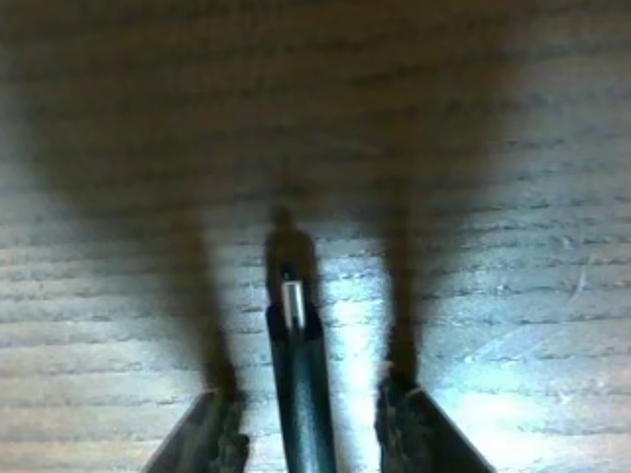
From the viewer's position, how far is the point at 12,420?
3.88 inches

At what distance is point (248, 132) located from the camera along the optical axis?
6.9cm

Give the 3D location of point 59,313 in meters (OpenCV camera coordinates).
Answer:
(-0.034, 0.010, 0.085)

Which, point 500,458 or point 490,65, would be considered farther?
point 500,458

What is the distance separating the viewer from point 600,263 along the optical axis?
79mm

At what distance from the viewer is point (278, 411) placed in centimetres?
9.6

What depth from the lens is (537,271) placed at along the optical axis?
8.0 cm

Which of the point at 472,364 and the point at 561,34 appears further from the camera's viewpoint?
the point at 472,364

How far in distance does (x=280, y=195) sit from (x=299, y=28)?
2.0 centimetres

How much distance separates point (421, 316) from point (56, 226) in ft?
0.16

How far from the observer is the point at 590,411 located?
9.5 centimetres

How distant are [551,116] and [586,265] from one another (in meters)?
0.02

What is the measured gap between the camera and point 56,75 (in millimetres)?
65

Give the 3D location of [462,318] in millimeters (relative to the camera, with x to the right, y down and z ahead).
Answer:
(19, 11, 85)

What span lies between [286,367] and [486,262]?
0.03 m

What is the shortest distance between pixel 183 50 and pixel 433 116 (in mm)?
27

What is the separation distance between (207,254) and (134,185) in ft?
0.04

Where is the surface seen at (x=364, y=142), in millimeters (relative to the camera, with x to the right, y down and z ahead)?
(5, -10, 70)

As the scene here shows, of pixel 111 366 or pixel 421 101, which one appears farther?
pixel 111 366

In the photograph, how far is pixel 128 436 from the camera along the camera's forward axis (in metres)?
0.10

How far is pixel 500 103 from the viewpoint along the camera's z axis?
2.63 inches
